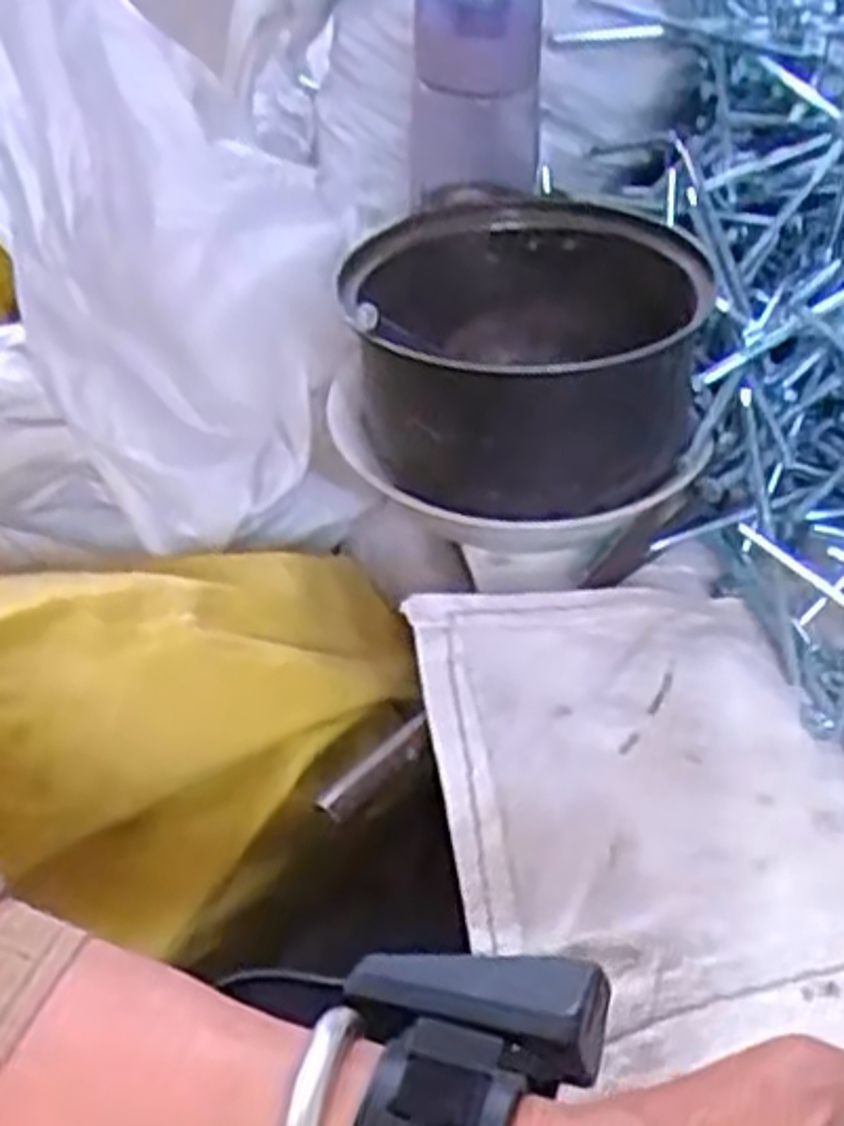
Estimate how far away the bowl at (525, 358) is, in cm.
57.8
